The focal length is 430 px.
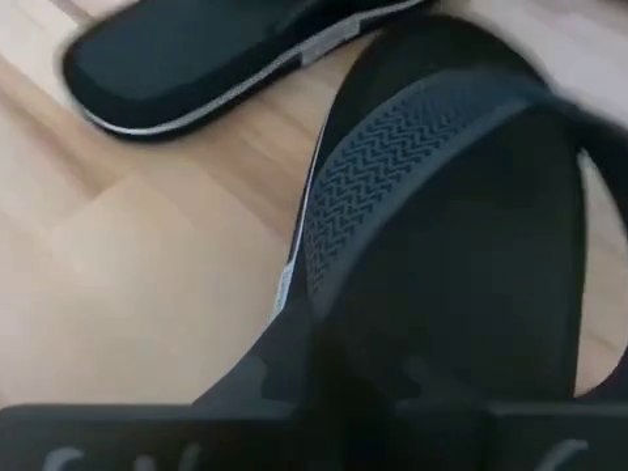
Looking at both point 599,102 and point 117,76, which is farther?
point 599,102

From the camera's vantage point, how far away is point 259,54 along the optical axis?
20.8 centimetres

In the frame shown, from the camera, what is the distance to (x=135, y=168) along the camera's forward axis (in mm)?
184

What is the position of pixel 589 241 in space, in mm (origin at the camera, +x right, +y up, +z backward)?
(113, -2, -184)

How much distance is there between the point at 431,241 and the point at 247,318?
7.1 cm

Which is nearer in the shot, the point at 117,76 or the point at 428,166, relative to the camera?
the point at 428,166

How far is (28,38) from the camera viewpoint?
221mm

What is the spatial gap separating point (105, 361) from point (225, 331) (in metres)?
0.043

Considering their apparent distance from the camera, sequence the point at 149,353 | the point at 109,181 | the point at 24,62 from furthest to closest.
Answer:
the point at 24,62 → the point at 109,181 → the point at 149,353

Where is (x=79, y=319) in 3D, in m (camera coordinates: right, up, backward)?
(-0.086, -0.031, -0.148)

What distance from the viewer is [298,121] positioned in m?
0.205

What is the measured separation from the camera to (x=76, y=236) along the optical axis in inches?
6.50

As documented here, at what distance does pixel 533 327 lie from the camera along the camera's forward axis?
0.504ft

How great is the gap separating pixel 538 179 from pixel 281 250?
0.103 m

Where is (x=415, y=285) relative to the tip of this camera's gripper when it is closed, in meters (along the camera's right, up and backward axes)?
(0.033, 0.002, -0.039)

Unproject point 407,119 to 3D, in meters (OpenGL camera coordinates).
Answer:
(0.025, 0.031, -0.115)

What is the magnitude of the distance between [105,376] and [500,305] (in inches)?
5.49

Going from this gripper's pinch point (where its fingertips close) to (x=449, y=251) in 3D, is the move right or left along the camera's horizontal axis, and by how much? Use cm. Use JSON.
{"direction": "right", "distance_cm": 4.6}

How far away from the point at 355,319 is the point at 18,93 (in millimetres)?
211

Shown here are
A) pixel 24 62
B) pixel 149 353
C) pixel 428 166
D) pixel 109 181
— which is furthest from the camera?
pixel 24 62

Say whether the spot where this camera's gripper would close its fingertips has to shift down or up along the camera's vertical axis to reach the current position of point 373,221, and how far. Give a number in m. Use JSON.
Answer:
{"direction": "up", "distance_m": 0.022}

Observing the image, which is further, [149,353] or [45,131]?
[45,131]

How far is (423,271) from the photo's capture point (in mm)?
150

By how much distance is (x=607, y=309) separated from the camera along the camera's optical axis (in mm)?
170

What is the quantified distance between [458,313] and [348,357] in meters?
0.081

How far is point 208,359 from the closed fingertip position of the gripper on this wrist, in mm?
58

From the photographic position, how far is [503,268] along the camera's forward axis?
0.518ft
